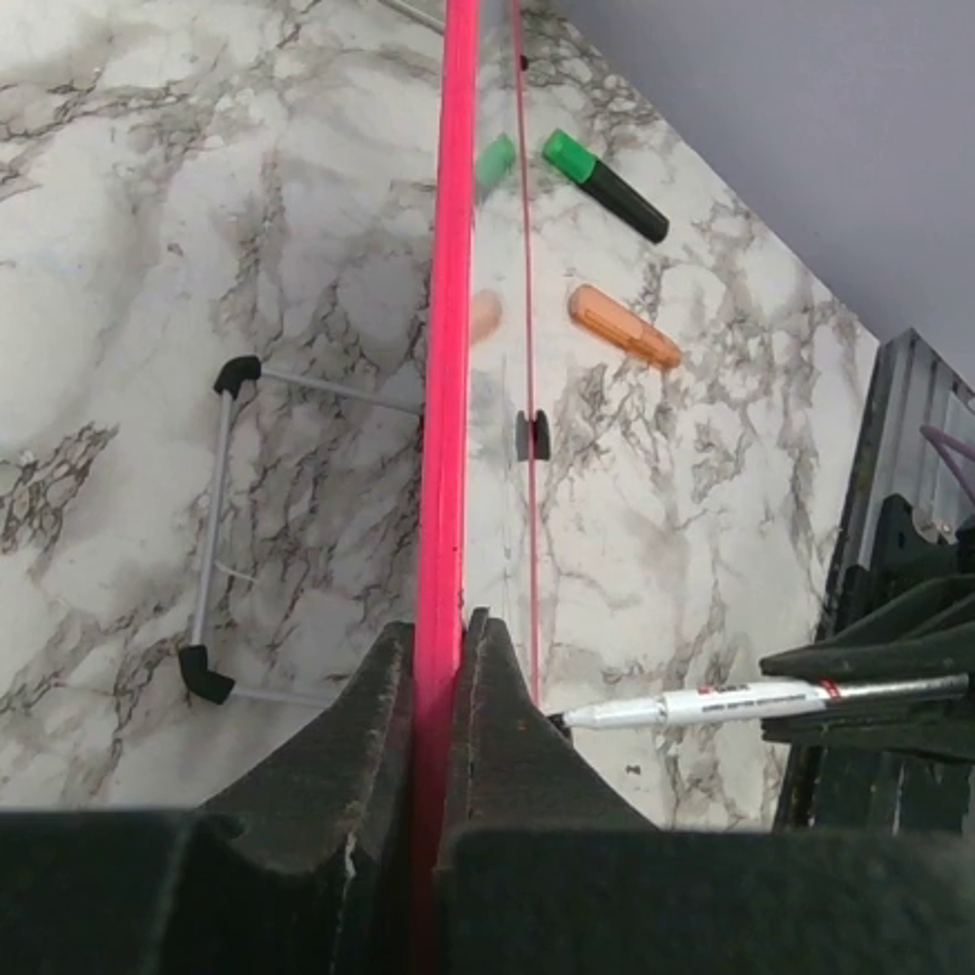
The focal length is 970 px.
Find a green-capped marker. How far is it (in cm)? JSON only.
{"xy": [567, 157], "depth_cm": 64.4}
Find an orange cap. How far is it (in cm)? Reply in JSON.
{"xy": [601, 313], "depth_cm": 59.2}
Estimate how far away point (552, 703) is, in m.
0.460
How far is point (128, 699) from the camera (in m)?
0.349
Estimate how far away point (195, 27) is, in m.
0.511
